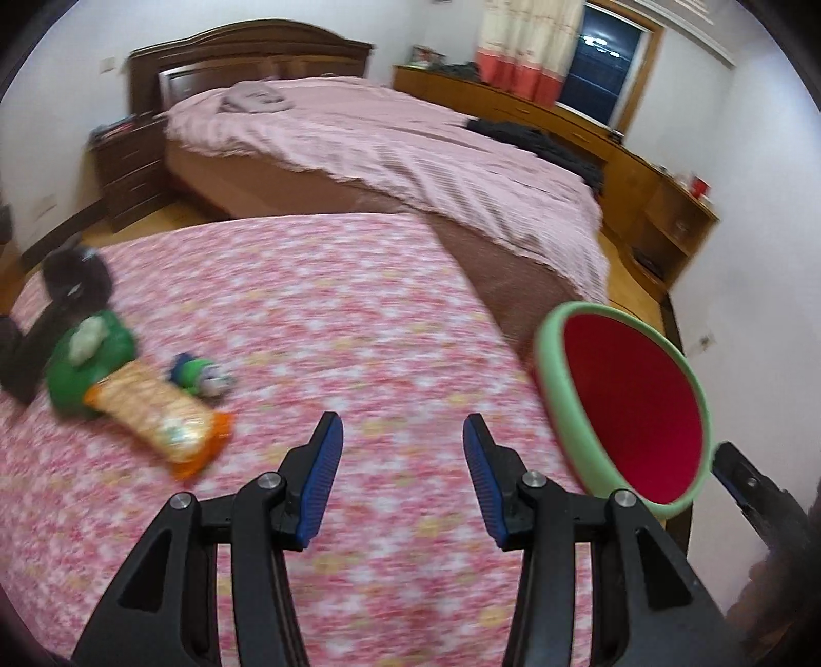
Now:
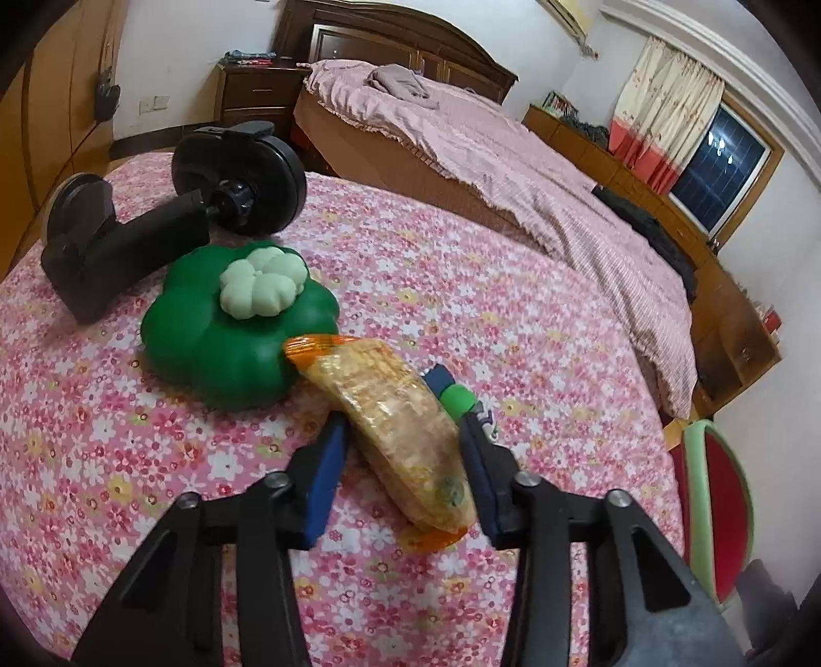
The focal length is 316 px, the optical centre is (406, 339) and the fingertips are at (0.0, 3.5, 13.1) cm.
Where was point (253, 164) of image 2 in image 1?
[78, 268]
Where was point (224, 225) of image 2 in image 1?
[76, 312]
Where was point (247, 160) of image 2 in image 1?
[72, 267]
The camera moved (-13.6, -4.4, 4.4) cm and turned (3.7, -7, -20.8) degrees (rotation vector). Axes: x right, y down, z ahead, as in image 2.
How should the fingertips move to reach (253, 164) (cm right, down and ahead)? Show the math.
Match in image 1: (78, 268)
Lens distortion: too large to triangulate
Depth by eye ≈ 14.0 cm
Right of the camera ≈ -8.5 cm
Down from the camera ≈ -9.7 cm
Offset = (right, down, depth) − fingertips = (-8.5, -9.7, 14.0) − (0.0, 3.5, 13.1) = (-8.5, -13.2, 0.9) cm
Between the fingers? no
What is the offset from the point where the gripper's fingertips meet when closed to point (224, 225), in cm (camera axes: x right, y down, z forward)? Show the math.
Match in image 1: (76, 312)
Lens distortion: too large to triangulate
Depth by eye ≈ 14.5 cm
Right of the camera ≈ -10.1 cm
Down from the camera ≈ -6.3 cm
Offset = (right, down, depth) − fingertips = (-10.1, -6.3, 14.5) − (0.0, 3.5, 13.1) = (-10.1, -9.8, 1.4) cm
Between the fingers? no
